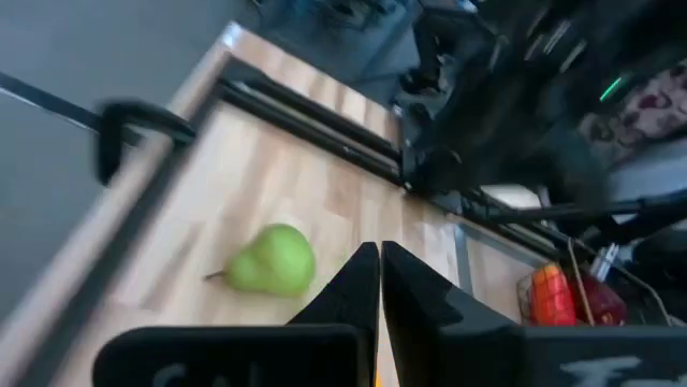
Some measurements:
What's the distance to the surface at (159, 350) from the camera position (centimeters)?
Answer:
3.6
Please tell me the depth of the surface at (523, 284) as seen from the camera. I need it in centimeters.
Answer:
60.7
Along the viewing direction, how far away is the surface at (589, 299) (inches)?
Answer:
20.9
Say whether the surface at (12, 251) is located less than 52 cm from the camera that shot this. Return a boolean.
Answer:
False
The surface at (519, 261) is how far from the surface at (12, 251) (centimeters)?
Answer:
125.8
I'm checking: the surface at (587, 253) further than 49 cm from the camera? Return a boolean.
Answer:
True
